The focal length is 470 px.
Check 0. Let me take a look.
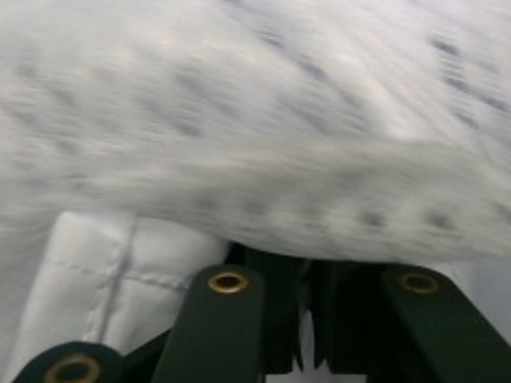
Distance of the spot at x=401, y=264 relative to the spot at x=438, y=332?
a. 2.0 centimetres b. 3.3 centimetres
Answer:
a. 2.0 centimetres
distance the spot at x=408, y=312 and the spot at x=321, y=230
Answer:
2.0 centimetres
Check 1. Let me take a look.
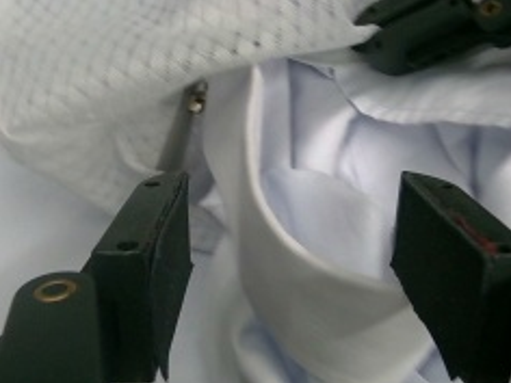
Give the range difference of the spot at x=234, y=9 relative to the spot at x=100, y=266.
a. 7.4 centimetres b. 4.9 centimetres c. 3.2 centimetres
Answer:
a. 7.4 centimetres
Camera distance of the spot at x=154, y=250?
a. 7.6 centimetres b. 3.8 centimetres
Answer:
a. 7.6 centimetres
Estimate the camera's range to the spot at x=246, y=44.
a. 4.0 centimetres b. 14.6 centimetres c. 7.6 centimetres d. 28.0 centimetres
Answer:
b. 14.6 centimetres
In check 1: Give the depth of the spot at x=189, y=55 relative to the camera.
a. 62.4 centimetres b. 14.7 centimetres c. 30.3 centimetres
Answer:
b. 14.7 centimetres
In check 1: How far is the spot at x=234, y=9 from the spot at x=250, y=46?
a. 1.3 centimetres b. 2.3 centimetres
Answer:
a. 1.3 centimetres
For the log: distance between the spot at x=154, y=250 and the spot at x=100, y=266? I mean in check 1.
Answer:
0.9 centimetres
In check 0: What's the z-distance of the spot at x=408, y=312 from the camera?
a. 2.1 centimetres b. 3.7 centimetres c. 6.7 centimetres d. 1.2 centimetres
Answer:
c. 6.7 centimetres
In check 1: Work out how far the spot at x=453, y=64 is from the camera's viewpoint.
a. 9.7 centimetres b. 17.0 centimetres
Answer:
b. 17.0 centimetres
